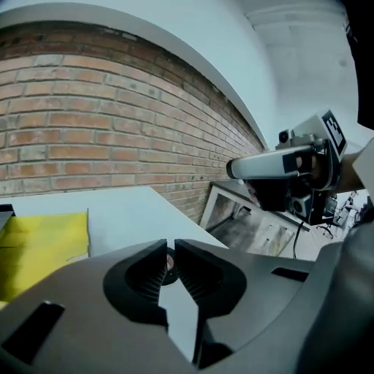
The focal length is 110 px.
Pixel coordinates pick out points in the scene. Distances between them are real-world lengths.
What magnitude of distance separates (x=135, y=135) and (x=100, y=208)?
0.322m

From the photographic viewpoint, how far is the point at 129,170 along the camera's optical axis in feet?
1.458

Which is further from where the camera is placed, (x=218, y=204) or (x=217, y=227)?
(x=217, y=227)

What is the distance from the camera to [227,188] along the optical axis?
0.873 metres

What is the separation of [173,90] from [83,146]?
0.481 m

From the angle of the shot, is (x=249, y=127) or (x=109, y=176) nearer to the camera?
(x=109, y=176)

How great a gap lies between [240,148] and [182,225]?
120.3 cm

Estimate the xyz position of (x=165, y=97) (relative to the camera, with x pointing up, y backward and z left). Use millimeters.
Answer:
(423, -427, 88)

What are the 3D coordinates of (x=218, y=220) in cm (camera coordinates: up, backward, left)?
(-46.5, -151.7, -45.3)

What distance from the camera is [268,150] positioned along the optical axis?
203.4cm

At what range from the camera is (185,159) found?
0.657 metres

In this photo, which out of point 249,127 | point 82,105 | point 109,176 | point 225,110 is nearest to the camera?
point 82,105

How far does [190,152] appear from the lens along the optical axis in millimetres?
674

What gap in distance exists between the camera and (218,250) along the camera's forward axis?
0.078 metres

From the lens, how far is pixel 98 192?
1.142ft

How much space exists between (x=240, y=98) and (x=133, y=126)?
751mm

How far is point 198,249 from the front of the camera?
82mm
